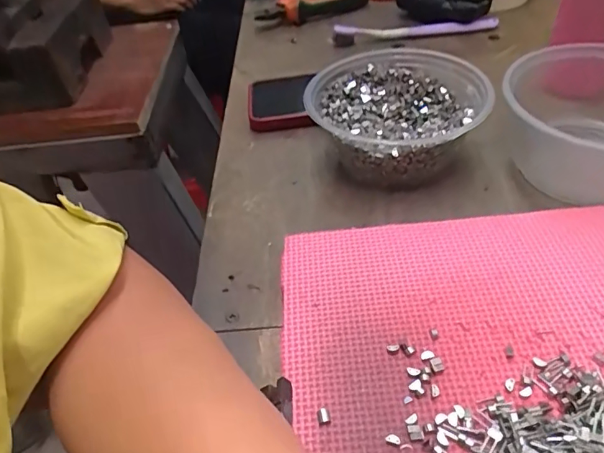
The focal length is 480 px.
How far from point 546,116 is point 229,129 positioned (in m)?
0.278

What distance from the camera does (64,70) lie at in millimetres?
556

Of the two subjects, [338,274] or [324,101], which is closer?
[338,274]

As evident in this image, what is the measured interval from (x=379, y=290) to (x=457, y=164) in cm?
13.7

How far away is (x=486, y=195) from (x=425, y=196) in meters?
0.046

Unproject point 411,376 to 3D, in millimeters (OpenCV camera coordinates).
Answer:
(56, 76, 247)

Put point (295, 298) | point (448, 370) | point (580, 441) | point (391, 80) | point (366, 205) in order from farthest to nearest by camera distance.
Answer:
point (391, 80)
point (366, 205)
point (295, 298)
point (448, 370)
point (580, 441)

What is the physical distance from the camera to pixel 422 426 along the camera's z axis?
22.8 cm

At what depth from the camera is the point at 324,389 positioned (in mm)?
250

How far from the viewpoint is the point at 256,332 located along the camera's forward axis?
296 mm

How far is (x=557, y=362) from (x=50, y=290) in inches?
9.85

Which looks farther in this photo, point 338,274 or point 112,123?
point 112,123

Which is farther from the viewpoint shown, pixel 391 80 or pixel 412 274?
pixel 391 80

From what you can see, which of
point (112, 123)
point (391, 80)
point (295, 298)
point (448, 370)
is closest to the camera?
point (448, 370)

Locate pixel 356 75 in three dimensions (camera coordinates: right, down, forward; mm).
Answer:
(46, -127, 406)

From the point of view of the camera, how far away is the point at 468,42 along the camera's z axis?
0.555m

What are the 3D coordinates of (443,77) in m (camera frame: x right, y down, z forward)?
(0.117, -0.123, 0.399)

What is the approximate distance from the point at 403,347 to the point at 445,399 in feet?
0.109

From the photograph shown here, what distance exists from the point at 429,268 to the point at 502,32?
0.381m

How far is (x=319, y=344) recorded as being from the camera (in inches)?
10.55

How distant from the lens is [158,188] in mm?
640

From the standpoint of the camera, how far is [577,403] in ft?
0.738

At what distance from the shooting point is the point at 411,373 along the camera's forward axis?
248mm
